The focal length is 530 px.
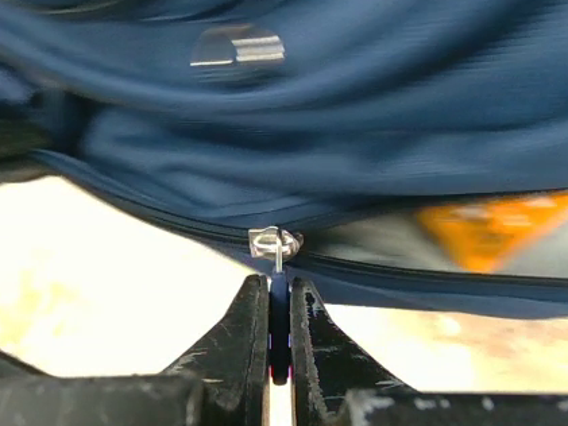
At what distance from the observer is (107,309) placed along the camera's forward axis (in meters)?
0.315

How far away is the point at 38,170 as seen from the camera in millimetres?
174

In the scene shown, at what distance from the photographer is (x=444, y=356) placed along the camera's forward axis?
236 millimetres

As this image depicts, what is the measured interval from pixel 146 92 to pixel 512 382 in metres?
0.189

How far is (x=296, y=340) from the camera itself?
0.318 feet

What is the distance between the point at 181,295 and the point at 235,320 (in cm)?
19.5

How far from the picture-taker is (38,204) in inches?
13.38

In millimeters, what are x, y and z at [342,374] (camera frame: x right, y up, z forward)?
(9, -24, 79)

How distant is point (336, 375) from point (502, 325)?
172 millimetres

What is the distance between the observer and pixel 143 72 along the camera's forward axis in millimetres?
141

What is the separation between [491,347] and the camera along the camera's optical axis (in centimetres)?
22.8

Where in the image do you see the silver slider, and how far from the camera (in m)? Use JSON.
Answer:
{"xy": [277, 243], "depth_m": 0.131}

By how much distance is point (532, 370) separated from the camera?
0.724ft

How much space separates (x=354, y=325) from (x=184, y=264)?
100 millimetres

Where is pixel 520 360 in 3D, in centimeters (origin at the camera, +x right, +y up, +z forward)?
(10.1, -6.3, 22.3)

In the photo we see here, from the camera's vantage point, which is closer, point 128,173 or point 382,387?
point 382,387

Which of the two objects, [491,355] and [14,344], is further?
[14,344]

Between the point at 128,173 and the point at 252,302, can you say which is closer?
the point at 252,302
